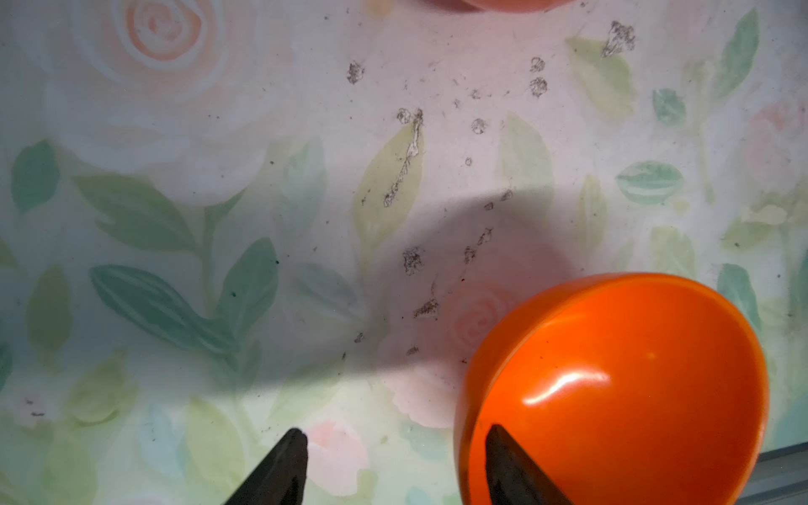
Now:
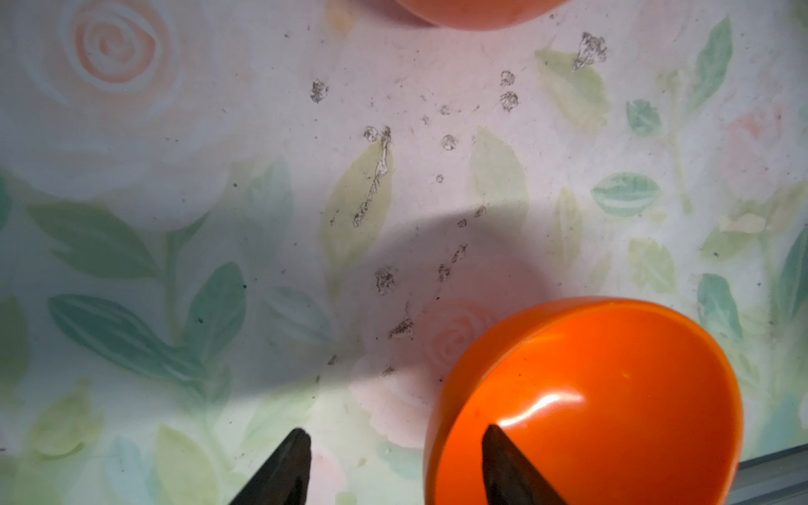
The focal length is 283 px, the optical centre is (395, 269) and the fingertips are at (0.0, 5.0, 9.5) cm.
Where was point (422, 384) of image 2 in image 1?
[444, 364]
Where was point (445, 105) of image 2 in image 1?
[476, 89]
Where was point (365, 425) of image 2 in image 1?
[388, 403]
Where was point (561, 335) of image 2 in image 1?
[584, 314]
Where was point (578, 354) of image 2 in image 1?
[601, 332]
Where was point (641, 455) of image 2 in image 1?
[663, 435]
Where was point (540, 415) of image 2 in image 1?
[561, 395]
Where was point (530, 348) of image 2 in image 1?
[552, 330]
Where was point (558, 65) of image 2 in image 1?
[587, 53]
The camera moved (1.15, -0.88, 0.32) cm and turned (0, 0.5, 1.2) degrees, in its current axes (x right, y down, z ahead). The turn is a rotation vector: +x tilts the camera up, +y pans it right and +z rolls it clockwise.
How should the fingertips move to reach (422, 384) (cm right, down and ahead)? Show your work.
Match in image 1: (444, 364)
Lens distortion: small
Corrected for the turn = (444, 364) rotated by (0, -0.5, -1.2) degrees = (443, 363)
Parallax in x = 443 - 422 = 21 px
Pixels from centre = 443 - 395 = 48 px
Depth = (focal length * move right - pixels from centre * move ahead) / parallax = (283 * 1.15 - 48 * 0.32) / 21 = (325.45 - 15.36) / 21 = 310.09 / 21 = 14.8 cm
Right of the camera ≈ 1.4 cm
Down from the camera ≈ 5.6 cm
Offset = (right, down, depth) - fingertips = (1.4, 5.6, 14.8) - (0.0, 5.0, 9.5) = (1.4, 0.6, 5.3) cm
Would closing now pinch that exact spot? no
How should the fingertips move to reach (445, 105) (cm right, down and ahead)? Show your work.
Match in image 1: (476, 89)
Lens distortion: small
Corrected for the turn = (476, 89) rotated by (0, -0.5, -1.2) degrees = (470, 88)
Parallax in x = 470 - 445 = 25 px
Pixels from centre = 470 - 395 = 75 px
Depth = (focal length * move right - pixels from centre * move ahead) / parallax = (283 * 1.15 - 75 * 0.32) / 25 = (325.45 - 24) / 25 = 301.45 / 25 = 12.1 cm
Right of the camera ≈ 2.1 cm
Down from the camera ≈ -6.6 cm
Offset = (right, down, depth) - fingertips = (2.1, -6.6, 12.1) - (0.0, 5.0, 9.5) = (2.1, -11.6, 2.6) cm
Would closing now pinch that exact spot? no
